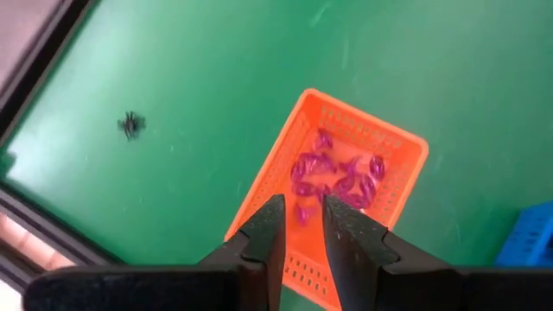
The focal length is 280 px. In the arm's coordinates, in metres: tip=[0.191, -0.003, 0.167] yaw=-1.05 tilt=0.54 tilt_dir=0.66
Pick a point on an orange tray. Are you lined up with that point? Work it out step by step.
Orange tray: at (364, 135)
Going straight down, the gripper lands at: (304, 208)
Error right in the image ≈ 0.055 m
Error up in the image ≈ 0.065 m
Image right, in the arm's axes = (cos(yaw), sin(yaw)) = (cos(-1.05), sin(-1.05)) = (0.498, -0.867)
Image up, in the arm's axes = (-sin(yaw), cos(yaw)) = (0.867, 0.498)
Move = error right × image right + error up × image up = 0.055 × (0.498, -0.867) + 0.065 × (0.867, 0.498) = (0.084, -0.015) m
New position = tip + move = (0.191, -0.003) + (0.084, -0.015) = (0.275, -0.018) m
Length of the move = √(0.084² + (-0.015)²) = 0.085 m
Lined up (within 0.02 m)? 0.085 ≥ 0.02, so no
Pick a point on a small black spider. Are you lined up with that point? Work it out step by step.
Small black spider: at (131, 125)
Going straight down, the gripper lands at: (304, 208)
Error right in the image ≈ -0.194 m
Error up in the image ≈ 0.094 m
Image right, in the arm's axes = (cos(yaw), sin(yaw)) = (cos(-1.05), sin(-1.05)) = (0.498, -0.867)
Image up, in the arm's axes = (-sin(yaw), cos(yaw)) = (0.867, 0.498)
Move = error right × image right + error up × image up = -0.194 × (0.498, -0.867) + 0.094 × (0.867, 0.498) = (-0.015, 0.215) m
New position = tip + move = (0.191, -0.003) + (-0.015, 0.215) = (0.176, 0.212) m
Length of the move = √((-0.015)² + 0.215²) = 0.216 m
Lined up (within 0.02 m)? 0.216 ≥ 0.02, so no
